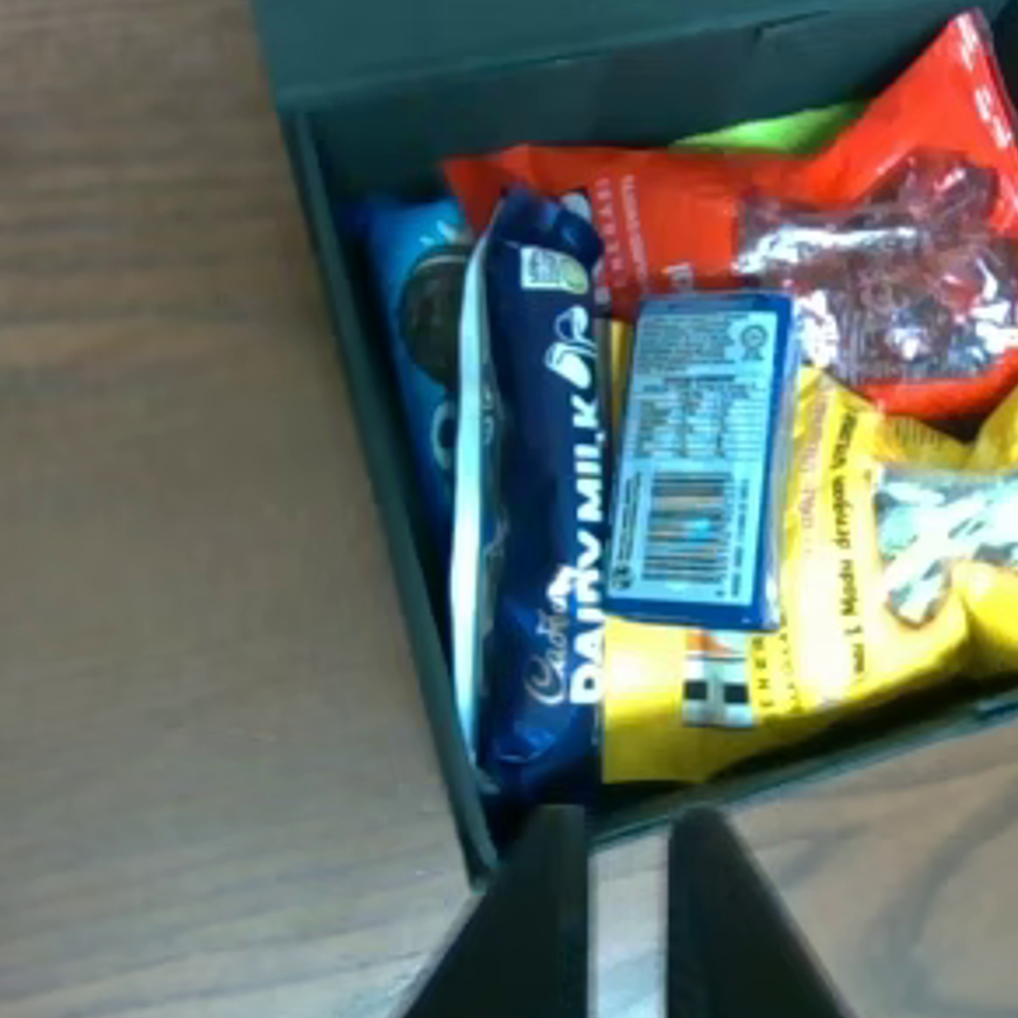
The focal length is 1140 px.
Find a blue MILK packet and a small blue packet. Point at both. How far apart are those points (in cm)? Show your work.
Blue MILK packet: at (529, 428), depth: about 27.0 cm
Small blue packet: at (694, 564), depth: about 25.0 cm
Difference in the image plane: about 4.8 cm
Depth difference = 27.0 - 25.0 = 2.0 cm
Straight-line distance = sqrt(difference in the image plane^2 + depth difference^2) = sqrt(4.8^2 + 2.0^2) = 5.2 cm
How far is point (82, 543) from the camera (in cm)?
31.1
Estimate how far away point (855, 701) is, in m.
0.27
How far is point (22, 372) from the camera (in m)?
0.32
